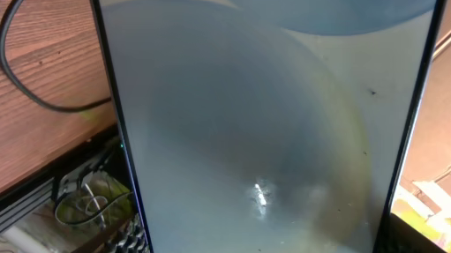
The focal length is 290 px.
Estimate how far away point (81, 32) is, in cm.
26.7
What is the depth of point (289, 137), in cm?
7.5
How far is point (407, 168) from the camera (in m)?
0.926
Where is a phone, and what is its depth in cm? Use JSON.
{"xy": [267, 55], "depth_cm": 6.6}
